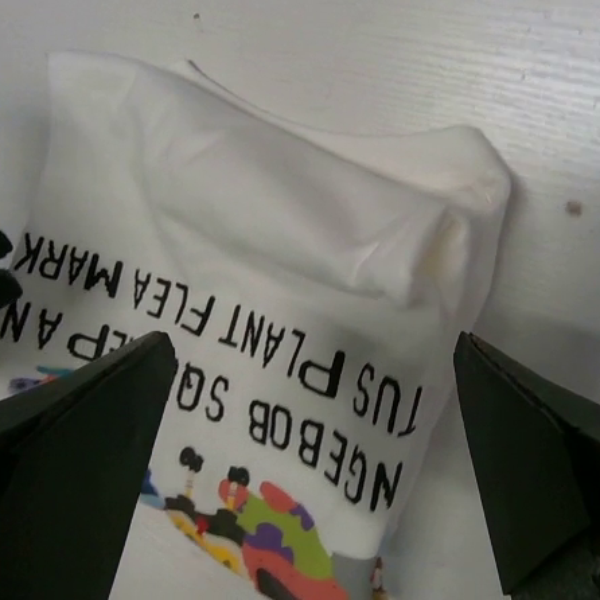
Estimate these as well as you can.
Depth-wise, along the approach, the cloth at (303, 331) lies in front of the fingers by 4.3 cm.
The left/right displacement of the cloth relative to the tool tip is 0.7 cm left.
